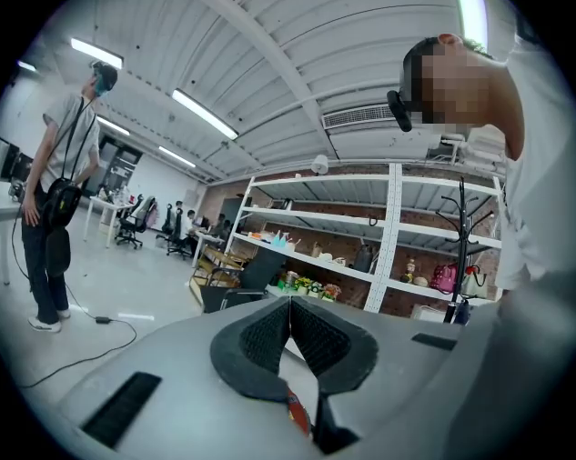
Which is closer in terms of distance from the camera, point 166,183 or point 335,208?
point 335,208

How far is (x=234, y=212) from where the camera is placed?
8.748 feet

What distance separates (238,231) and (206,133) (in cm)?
249.2

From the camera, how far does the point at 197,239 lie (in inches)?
124.18

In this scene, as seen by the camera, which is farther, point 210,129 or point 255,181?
point 255,181

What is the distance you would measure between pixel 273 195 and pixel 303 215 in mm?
1252

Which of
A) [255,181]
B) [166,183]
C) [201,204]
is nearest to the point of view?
[255,181]

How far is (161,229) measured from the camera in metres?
3.273

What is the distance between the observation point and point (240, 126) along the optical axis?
7.143 ft

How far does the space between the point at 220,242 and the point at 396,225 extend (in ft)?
9.983

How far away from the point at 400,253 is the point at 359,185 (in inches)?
35.91

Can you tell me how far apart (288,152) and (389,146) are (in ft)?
6.367

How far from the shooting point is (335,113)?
1312mm

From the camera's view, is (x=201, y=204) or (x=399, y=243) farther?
(x=201, y=204)

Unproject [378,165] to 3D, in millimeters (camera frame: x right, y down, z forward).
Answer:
(1331, -949, 1704)

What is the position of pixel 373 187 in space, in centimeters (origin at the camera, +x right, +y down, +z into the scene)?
(88.7, -43.9, 125.6)

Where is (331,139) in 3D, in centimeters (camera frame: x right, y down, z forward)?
(59.3, -123.6, 162.3)

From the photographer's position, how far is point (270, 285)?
144.6cm

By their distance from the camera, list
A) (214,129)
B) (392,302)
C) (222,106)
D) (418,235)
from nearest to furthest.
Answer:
(418,235)
(392,302)
(222,106)
(214,129)

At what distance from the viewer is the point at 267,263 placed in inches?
54.11

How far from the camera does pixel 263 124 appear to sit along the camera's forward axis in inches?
80.59

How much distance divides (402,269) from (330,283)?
0.881 m

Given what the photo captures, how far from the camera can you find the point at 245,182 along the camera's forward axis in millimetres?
3667
